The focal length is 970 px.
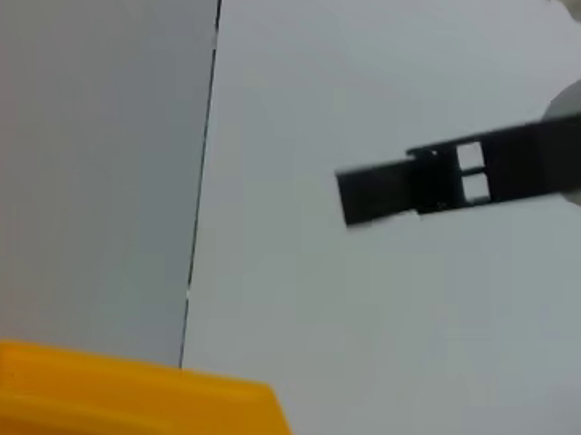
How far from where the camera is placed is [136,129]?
791mm

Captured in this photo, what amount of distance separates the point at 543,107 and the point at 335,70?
0.18 m

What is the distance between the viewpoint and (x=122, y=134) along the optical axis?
0.77 meters

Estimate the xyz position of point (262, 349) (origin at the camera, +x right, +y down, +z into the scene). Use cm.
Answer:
(-2.6, 12.2, 89.0)

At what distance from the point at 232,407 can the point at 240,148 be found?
39.5cm

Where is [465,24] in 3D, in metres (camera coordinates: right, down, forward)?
(0.146, -0.162, 0.848)

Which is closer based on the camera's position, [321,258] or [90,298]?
[90,298]

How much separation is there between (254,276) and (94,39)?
276mm

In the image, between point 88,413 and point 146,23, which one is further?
point 146,23

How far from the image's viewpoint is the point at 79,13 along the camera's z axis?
70.3 cm

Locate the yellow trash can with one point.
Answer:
[131, 424]

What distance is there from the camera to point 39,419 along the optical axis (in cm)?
43.7

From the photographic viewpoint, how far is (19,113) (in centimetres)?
64.7

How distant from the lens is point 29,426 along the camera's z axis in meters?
0.44

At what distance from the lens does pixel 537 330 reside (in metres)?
0.83

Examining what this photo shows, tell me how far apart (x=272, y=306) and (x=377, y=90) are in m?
0.22

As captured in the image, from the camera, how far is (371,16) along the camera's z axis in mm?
870

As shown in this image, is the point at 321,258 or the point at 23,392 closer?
the point at 23,392
